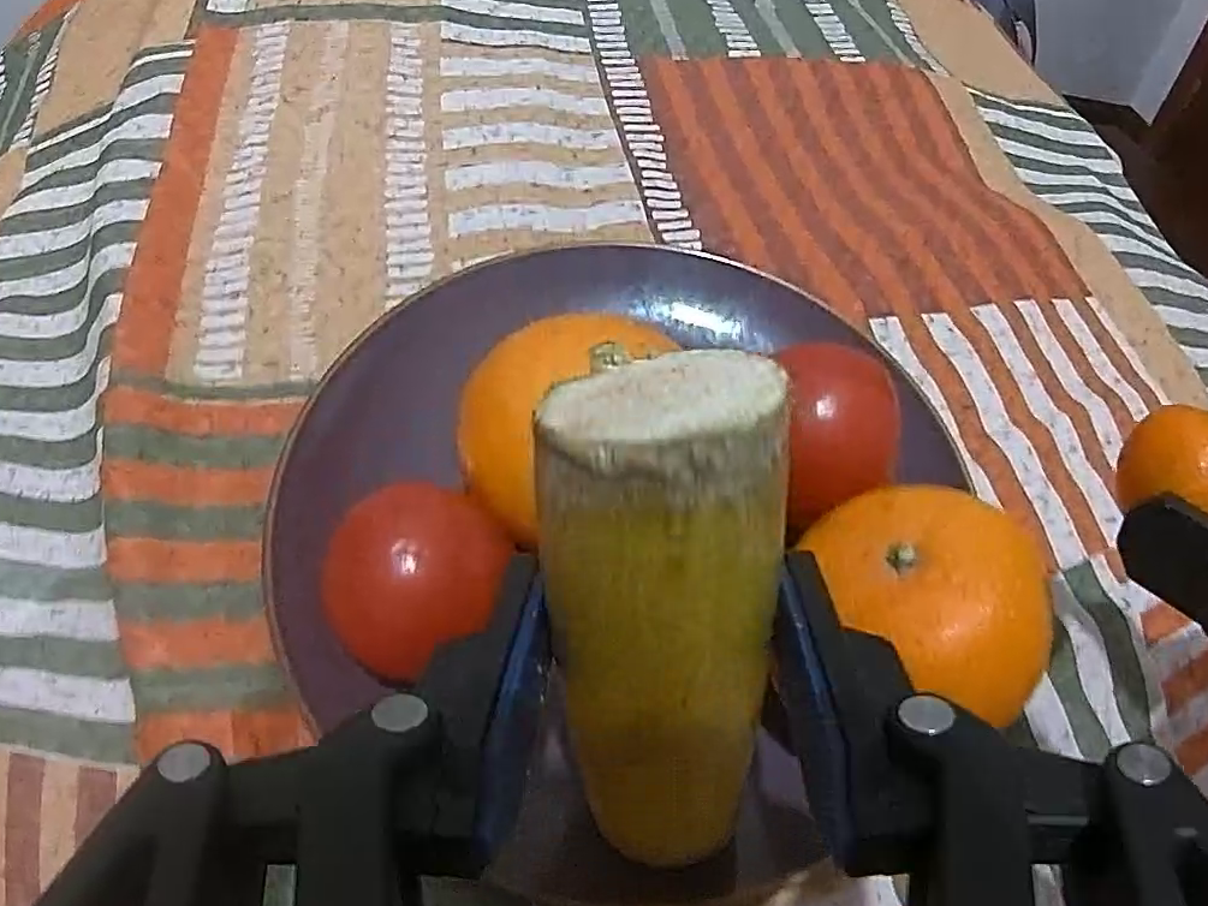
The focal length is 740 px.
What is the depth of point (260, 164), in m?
0.24
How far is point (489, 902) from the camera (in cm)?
13.3
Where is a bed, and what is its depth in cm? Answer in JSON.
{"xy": [846, 141], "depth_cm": 33.2}
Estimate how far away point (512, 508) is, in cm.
16.1
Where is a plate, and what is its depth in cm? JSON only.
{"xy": [378, 381], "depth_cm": 19.6}
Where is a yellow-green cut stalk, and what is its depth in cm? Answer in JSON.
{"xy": [658, 573], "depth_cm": 8.6}
